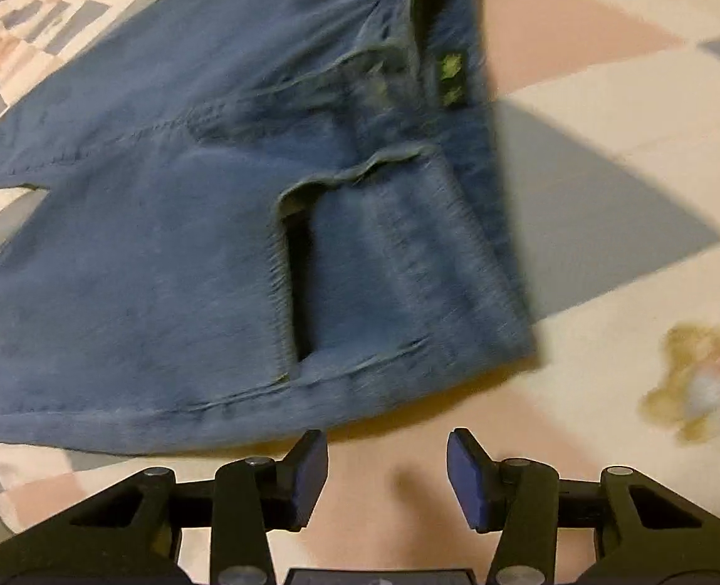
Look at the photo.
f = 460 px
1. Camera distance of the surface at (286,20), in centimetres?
Looks like 36.1 cm.
